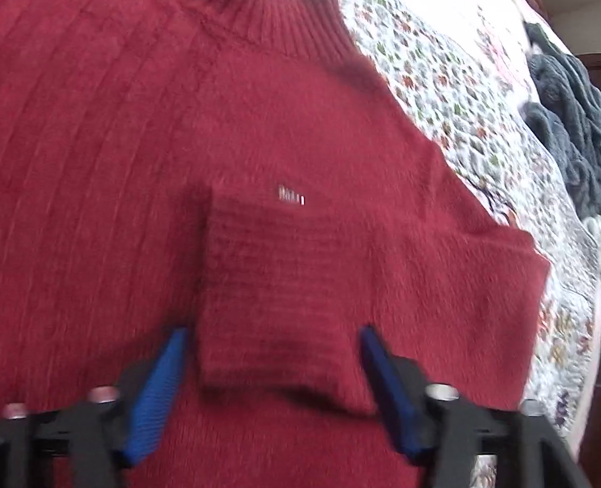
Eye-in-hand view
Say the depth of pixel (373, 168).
~0.190 meters
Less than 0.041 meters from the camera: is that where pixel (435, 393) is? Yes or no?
no
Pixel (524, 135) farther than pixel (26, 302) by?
~0.293 meters
